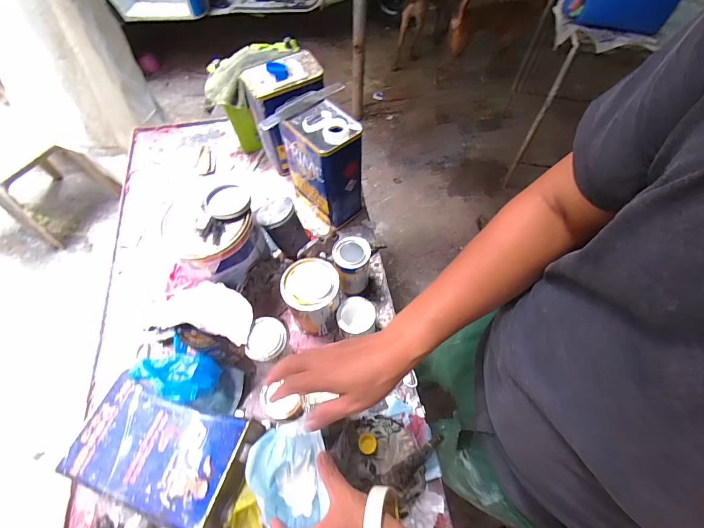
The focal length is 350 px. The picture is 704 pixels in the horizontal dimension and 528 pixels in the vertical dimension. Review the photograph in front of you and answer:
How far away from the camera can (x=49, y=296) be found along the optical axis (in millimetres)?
1588

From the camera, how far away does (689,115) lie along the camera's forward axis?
219 millimetres

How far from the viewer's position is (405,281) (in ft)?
5.221

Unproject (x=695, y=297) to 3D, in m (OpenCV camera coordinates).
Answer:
(0.206, 0.020, 0.211)

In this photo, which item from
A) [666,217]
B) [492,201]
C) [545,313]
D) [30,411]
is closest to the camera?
[666,217]

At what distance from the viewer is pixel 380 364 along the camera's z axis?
38.2cm

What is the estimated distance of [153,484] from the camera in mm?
501

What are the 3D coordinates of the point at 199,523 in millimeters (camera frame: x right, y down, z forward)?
(-207, 353, 479)

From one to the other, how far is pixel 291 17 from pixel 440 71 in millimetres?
1075

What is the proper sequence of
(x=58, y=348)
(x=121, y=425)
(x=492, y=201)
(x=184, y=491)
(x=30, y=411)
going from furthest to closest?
(x=492, y=201) → (x=58, y=348) → (x=30, y=411) → (x=121, y=425) → (x=184, y=491)

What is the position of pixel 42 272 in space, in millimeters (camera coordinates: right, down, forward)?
(-1456, 39, 1659)

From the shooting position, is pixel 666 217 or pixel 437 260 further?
pixel 437 260

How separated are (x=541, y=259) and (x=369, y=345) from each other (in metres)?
0.210

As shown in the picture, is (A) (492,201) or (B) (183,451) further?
(A) (492,201)

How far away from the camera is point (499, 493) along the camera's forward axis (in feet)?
1.590

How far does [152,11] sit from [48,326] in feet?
5.882

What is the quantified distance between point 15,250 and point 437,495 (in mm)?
2085

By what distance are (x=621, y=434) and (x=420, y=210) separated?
1.624 metres

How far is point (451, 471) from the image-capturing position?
60.7cm

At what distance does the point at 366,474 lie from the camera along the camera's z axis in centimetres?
58.6

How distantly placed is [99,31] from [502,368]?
1.324 meters

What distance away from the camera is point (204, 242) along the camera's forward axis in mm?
601

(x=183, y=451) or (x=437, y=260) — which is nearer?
(x=183, y=451)
